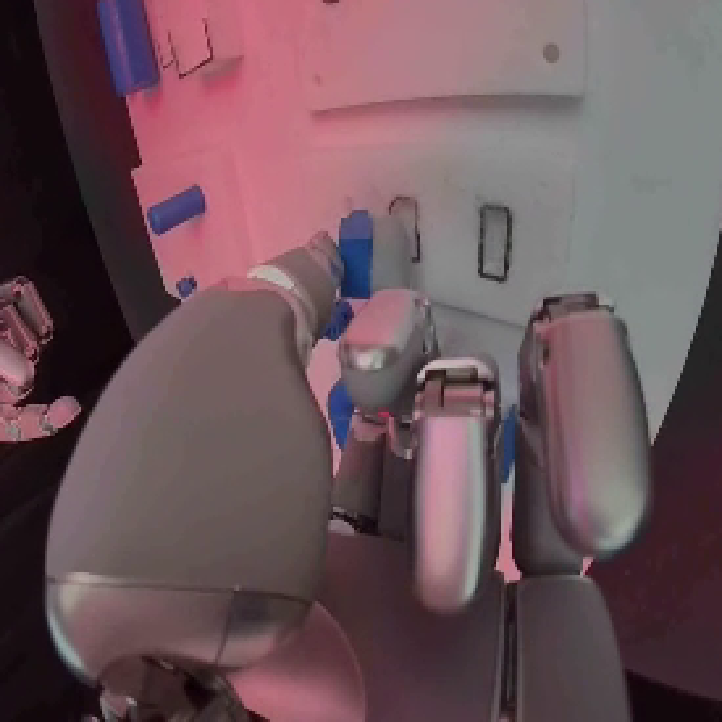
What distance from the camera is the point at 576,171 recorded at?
0.096m

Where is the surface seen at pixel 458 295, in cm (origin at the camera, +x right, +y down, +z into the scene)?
(4.0, -2.1, 14.4)

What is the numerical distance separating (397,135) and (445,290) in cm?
5.3

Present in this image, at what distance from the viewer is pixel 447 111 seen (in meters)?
0.110

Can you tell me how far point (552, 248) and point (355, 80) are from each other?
8.5 centimetres

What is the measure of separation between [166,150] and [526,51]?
0.764 ft

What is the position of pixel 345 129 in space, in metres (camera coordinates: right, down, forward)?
(-0.005, -0.075, 0.135)

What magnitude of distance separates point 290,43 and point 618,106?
126 mm

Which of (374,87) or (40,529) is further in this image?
(40,529)

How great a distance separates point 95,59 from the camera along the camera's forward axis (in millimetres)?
226

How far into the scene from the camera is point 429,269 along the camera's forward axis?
0.471ft

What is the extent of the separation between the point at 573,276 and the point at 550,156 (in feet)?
0.110

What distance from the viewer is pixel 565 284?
4.50 inches

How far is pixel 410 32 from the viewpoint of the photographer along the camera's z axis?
0.099 metres

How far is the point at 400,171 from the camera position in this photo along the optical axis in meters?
0.131

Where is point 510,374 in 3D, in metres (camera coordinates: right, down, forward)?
(0.067, 0.005, 0.154)

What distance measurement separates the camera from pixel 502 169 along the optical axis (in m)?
0.109

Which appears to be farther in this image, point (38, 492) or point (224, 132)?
point (38, 492)

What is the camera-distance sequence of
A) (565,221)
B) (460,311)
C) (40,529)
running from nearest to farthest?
1. (565,221)
2. (460,311)
3. (40,529)

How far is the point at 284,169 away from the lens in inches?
6.40

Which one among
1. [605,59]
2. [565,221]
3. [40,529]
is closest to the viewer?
[605,59]

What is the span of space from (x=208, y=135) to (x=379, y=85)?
122 mm

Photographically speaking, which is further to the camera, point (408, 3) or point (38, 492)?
point (38, 492)
